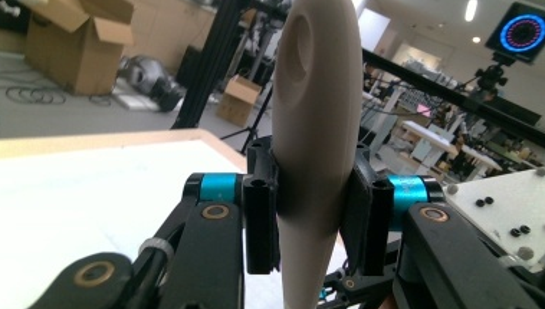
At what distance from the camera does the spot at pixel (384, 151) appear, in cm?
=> 408 cm
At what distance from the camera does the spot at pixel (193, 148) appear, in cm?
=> 64 cm
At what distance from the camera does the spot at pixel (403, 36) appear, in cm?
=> 451 cm
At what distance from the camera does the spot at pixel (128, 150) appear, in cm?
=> 53 cm
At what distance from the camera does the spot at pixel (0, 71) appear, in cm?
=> 185 cm
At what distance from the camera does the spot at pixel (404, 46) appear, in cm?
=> 454 cm
